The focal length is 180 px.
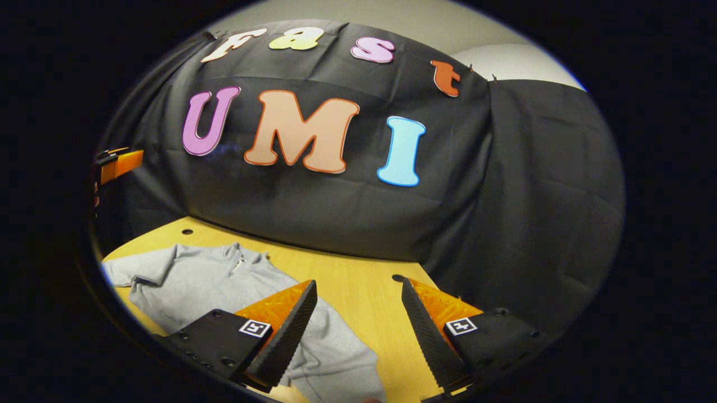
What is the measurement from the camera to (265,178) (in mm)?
598

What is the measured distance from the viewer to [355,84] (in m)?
0.597

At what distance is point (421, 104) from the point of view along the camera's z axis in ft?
2.251

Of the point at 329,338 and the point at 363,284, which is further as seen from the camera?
the point at 363,284

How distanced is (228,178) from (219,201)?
0.121 m

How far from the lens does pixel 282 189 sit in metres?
0.623

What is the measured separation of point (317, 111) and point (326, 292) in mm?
697

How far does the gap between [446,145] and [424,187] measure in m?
0.269

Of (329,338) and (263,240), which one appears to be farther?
(263,240)

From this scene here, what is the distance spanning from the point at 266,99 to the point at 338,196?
524mm

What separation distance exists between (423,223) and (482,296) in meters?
0.511

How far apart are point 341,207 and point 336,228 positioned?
9.4 centimetres

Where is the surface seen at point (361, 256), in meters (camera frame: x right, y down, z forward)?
(0.011, 0.240, 0.723)

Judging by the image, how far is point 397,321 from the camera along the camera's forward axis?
1.204ft

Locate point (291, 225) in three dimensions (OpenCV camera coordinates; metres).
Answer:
(-0.257, 0.085, 0.657)

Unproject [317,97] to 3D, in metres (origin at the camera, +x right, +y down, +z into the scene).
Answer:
(-0.156, -0.474, 0.566)

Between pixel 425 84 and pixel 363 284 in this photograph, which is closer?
pixel 363 284

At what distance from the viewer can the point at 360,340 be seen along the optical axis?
28.4 cm

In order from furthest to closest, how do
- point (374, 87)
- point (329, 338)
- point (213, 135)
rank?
point (374, 87) > point (213, 135) > point (329, 338)

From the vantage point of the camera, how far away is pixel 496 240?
2.069ft

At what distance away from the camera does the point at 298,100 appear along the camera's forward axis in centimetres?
54.5

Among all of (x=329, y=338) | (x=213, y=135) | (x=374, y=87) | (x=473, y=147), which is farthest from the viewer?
(x=473, y=147)

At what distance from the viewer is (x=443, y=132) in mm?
724
